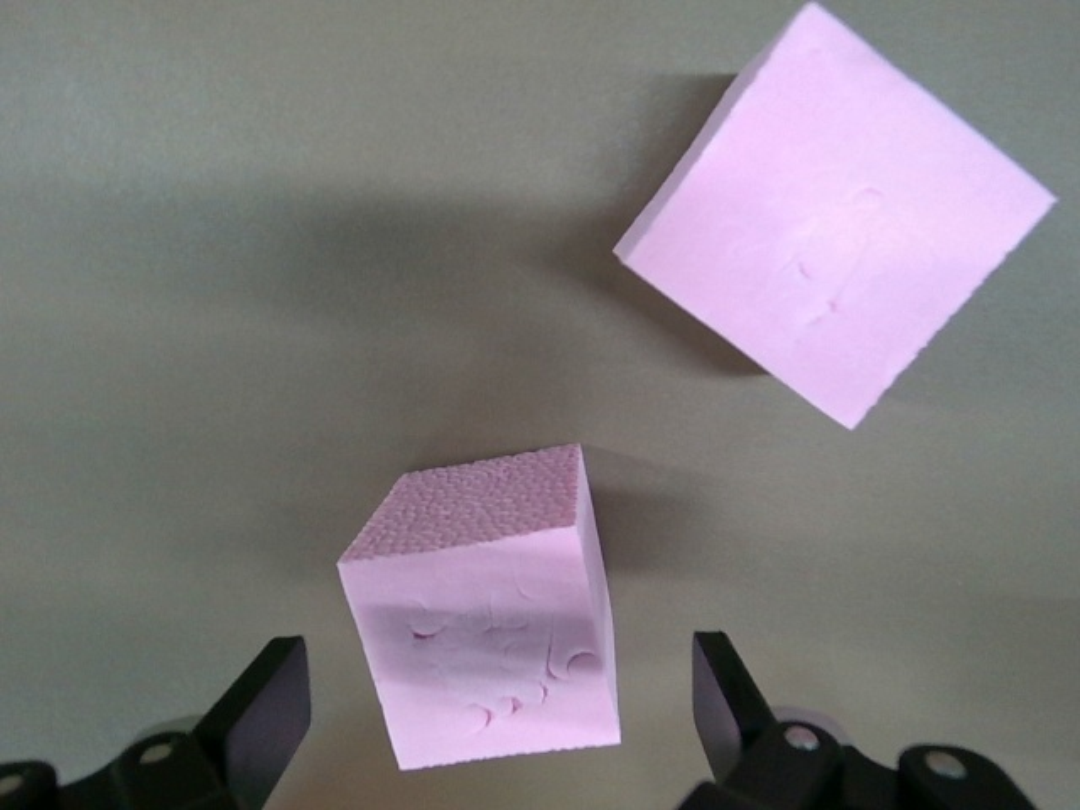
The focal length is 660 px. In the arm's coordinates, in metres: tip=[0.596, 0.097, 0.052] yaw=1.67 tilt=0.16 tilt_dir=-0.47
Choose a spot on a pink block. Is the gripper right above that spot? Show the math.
Pink block: at (491, 616)
Where the gripper would land: (500, 645)
Offset right in the picture ≈ -0.001 m
Offset up in the picture ≈ 0.010 m
Picture right, in the arm's axes = (cos(yaw), sin(yaw)) = (cos(1.67), sin(1.67)) = (-0.099, 0.995)
Picture up, in the arm's axes = (-sin(yaw), cos(yaw)) = (-0.995, -0.099)
Move = offset right × picture right + offset up × picture up = -0.001 × (-0.099, 0.995) + 0.010 × (-0.995, -0.099) = (-0.010, -0.002) m
Target = tip + move = (0.596, 0.097) + (-0.010, -0.002) = (0.586, 0.095) m
Distance to move = √((-0.010)² + (-0.002)²) = 0.010 m
Lined up (within 0.02 m)? 0.010 < 0.02, so yes
